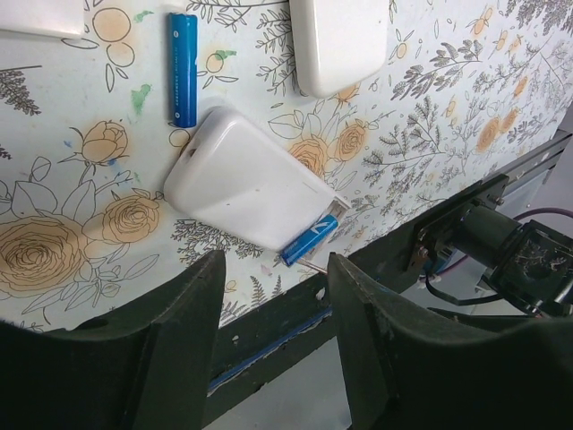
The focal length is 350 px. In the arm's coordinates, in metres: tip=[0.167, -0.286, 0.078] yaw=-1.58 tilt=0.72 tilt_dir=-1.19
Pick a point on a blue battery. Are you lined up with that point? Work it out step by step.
Blue battery: at (183, 24)
Going straight down, the gripper lands at: (223, 215)
Offset right in the picture ≈ -0.004 m
Offset up in the picture ≈ 0.085 m
Picture right, in the arm's axes = (cos(yaw), sin(yaw)) = (cos(-1.58), sin(-1.58)) = (-0.009, -1.000)
Picture up, in the arm's axes = (-sin(yaw), cos(yaw)) = (1.000, -0.009)
Move = offset right × picture right + offset up × picture up = -0.004 × (-0.009, -1.000) + 0.085 × (1.000, -0.009) = (0.085, 0.003) m
New position = tip + move = (0.167, -0.286) + (0.085, 0.003) = (0.252, -0.283) m
Length of the move = √(0.085² + 0.003²) = 0.085 m
Lined up (within 0.02 m)? 0.085 ≥ 0.02, so no
